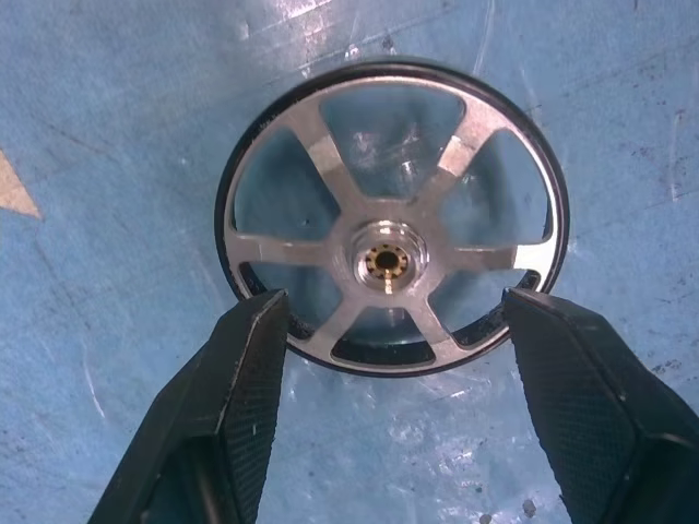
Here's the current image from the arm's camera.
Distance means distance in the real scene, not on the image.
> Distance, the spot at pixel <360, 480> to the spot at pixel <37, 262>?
12.9 cm
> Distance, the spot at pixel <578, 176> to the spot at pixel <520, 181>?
1.8 cm
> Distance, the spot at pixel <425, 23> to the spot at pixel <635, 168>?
7.8 cm
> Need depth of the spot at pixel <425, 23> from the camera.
11.3 cm
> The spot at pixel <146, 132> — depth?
11.7 cm
